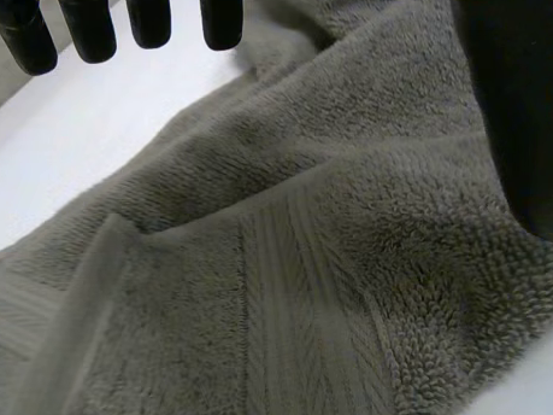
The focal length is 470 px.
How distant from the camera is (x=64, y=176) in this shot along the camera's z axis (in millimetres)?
359

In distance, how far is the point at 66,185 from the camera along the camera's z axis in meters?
0.346

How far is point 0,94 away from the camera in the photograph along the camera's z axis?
61.0cm

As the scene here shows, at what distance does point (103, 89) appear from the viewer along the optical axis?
464 mm

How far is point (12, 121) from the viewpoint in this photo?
21.20 inches

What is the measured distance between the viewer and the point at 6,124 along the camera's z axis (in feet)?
1.763

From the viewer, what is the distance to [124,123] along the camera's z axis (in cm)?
37.8
